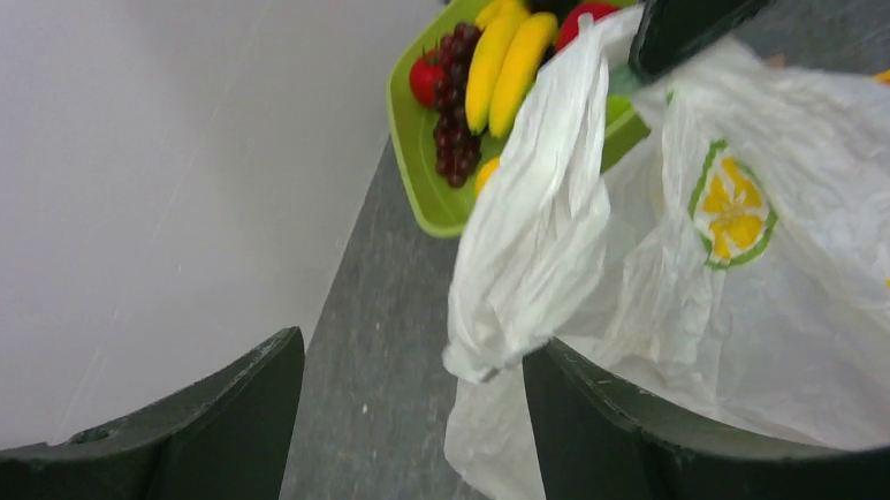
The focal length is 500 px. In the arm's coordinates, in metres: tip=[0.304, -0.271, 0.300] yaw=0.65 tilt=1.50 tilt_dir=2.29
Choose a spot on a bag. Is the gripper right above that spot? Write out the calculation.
Bag: pixel (700, 262)
Where the gripper would land: (706, 484)
Offset right in the picture ~ 0.067 m
Offset up in the picture ~ 0.046 m
Picture right, in the arm's axes = (cos(yaw), sin(yaw)) = (cos(0.65), sin(0.65)) = (0.796, 0.605)
Picture up, in the arm's axes = (-sin(yaw), cos(yaw)) = (-0.605, 0.796)
Move = offset right * picture right + offset up * picture up = 0.067 * (0.796, 0.605) + 0.046 * (-0.605, 0.796) = (0.026, 0.077) m
Target = tip + move = (0.304, -0.271) + (0.026, 0.077) = (0.330, -0.194) m
Distance to move = sqrt(0.026**2 + 0.077**2) = 0.081 m
Lined up (within 0.02 m)? 0.081 >= 0.02, so no
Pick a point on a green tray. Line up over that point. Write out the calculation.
Green tray: pixel (440, 202)
Where the gripper would land: (706, 484)
Offset right in the picture ~ -0.169 m
Offset up in the picture ~ 0.315 m
Picture right, in the arm's axes = (cos(yaw), sin(yaw)) = (cos(0.65), sin(0.65)) = (0.796, 0.605)
Picture up, in the arm's axes = (-sin(yaw), cos(yaw)) = (-0.605, 0.796)
Move = offset right * picture right + offset up * picture up = -0.169 * (0.796, 0.605) + 0.315 * (-0.605, 0.796) = (-0.325, 0.148) m
Target = tip + move = (0.304, -0.271) + (-0.325, 0.148) = (-0.021, -0.123) m
Distance to move = sqrt((-0.325)**2 + 0.148**2) = 0.357 m
Lined up before moving (within 0.02 m)? 0.357 >= 0.02, so no
